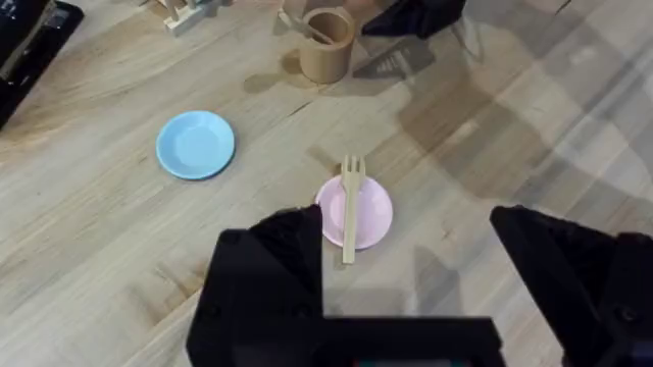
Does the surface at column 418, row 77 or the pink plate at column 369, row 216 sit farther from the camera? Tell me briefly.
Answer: The surface at column 418, row 77, by depth.
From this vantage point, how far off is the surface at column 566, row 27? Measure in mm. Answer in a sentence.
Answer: That's 497 mm.
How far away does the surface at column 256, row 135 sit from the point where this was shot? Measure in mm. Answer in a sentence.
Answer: Its depth is about 407 mm.
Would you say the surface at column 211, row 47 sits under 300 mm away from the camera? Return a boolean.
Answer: False
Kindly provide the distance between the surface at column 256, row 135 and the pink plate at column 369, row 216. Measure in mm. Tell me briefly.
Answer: Straight line: 152 mm.
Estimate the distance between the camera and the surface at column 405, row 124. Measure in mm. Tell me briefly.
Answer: Roughly 425 mm.
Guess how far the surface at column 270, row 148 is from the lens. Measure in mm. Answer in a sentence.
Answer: That's 403 mm.
